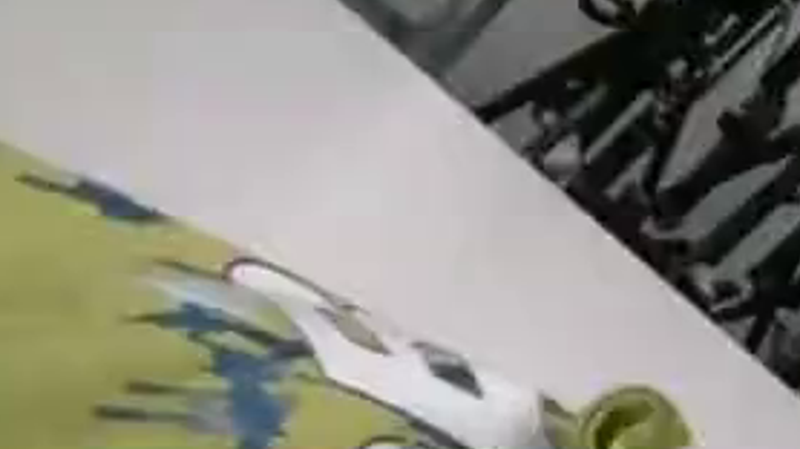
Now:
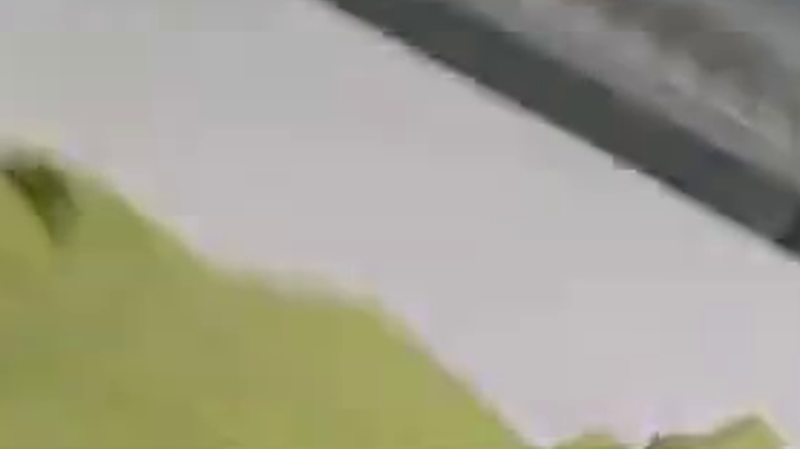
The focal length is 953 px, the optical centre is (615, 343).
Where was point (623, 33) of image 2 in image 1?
out of view
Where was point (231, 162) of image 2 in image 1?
out of view
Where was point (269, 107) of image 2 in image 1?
out of view
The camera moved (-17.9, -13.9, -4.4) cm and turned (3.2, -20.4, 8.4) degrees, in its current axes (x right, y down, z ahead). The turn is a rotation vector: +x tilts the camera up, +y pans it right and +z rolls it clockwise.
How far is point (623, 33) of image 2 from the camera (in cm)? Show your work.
Same point in image 1: out of view, so can't triangulate
Estimated depth ≈ 104.4 cm
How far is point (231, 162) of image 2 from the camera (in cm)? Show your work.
Same point in image 1: out of view, so can't triangulate
Estimated depth ≈ 36.8 cm
